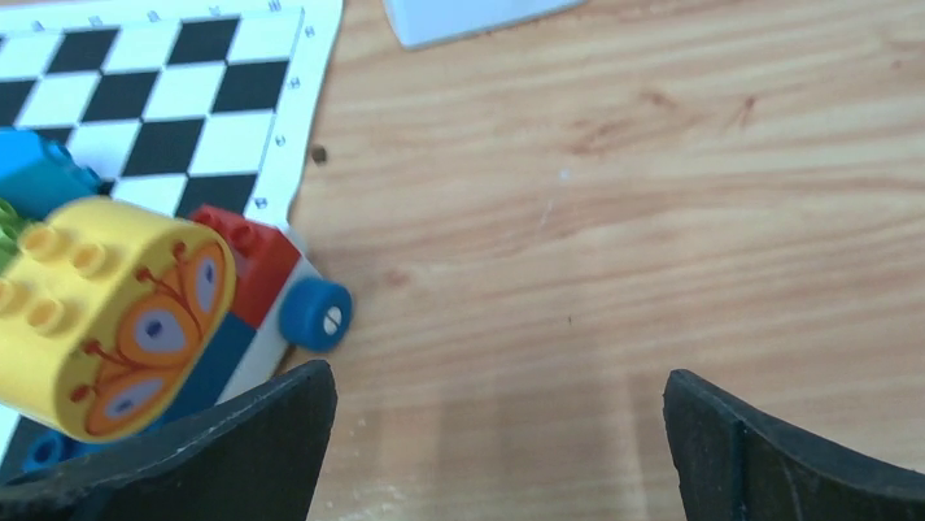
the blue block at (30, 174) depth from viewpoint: 237 mm
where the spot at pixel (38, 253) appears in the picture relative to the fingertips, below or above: above
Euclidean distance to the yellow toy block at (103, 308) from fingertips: 98 mm
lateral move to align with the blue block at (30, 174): left by 205 mm
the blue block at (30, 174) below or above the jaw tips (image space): above
